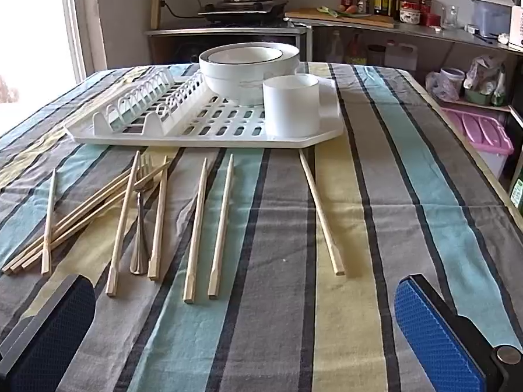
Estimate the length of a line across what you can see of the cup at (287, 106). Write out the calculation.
Real span ≈ 6.5 cm
Edge pixels: (264, 108), (319, 104)
Span in pixels = √((319 − 264)² + (108 − 104)²) = 55 px
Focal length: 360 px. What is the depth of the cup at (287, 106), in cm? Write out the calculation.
Distance from the camera = focal length × real span / span in pixels = 360 × 6.5 / 55 = 42.5 cm
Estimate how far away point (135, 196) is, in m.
0.351
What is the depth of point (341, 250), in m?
0.273
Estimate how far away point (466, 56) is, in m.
1.455
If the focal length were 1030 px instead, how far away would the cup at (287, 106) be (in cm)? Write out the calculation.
Distance from the camera = focal length × real span / span in pixels = 1030 × 6.5 / 55 = 121.7 cm
